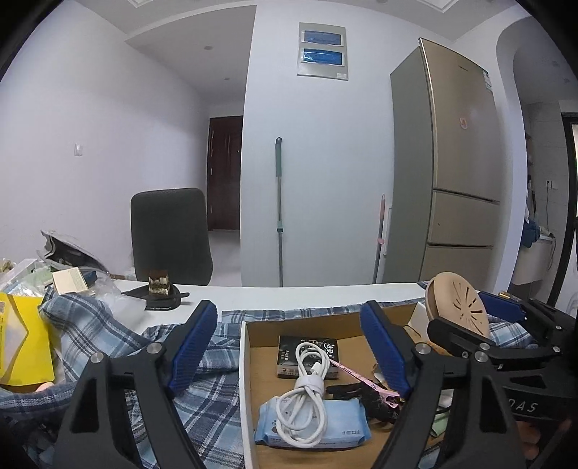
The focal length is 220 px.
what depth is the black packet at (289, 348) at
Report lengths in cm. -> 21.7
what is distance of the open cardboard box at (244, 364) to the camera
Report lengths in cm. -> 17.2
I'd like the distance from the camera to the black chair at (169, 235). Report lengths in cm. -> 87.6
